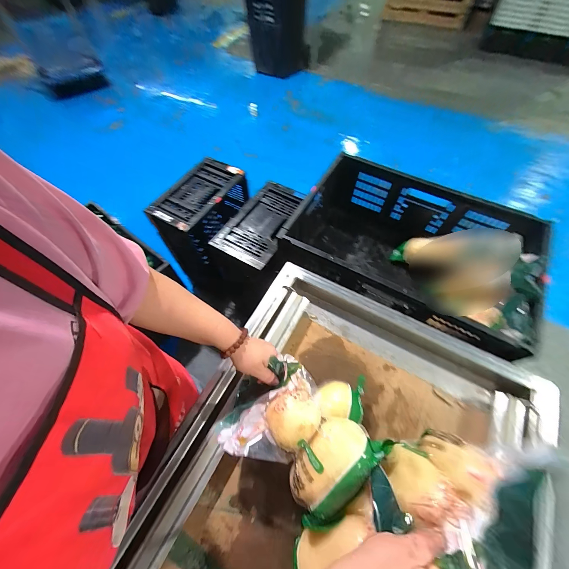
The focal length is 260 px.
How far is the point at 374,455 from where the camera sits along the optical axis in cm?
37.5

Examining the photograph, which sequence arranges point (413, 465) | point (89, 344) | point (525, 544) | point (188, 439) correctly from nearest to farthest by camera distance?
point (89, 344)
point (525, 544)
point (413, 465)
point (188, 439)

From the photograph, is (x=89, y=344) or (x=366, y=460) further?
(x=366, y=460)

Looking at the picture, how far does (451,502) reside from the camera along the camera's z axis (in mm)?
303

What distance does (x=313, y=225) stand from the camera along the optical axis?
913 millimetres

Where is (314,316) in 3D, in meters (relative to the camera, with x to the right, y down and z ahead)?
(0.073, 0.077, 0.622)

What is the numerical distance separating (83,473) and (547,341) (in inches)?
75.36

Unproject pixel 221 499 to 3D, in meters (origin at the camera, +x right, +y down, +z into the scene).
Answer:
(-0.110, 0.378, 0.453)

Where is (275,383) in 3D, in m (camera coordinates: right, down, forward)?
(-0.016, 0.181, 0.471)

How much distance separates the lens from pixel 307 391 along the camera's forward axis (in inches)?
16.82

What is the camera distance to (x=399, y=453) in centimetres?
39.5

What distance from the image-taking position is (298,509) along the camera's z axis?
0.442 metres

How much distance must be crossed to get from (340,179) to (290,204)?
240 mm

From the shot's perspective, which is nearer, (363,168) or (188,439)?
(188,439)

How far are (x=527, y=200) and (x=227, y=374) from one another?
264.8 centimetres

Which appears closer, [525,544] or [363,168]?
[525,544]

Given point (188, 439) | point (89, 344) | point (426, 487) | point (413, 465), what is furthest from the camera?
point (188, 439)

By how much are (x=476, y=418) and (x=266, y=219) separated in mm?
869

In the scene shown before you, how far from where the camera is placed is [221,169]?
120.0 centimetres

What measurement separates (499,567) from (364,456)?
155 millimetres

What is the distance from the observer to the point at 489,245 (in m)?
0.694

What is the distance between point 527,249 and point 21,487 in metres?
0.947

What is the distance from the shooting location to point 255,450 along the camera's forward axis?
38.9 cm
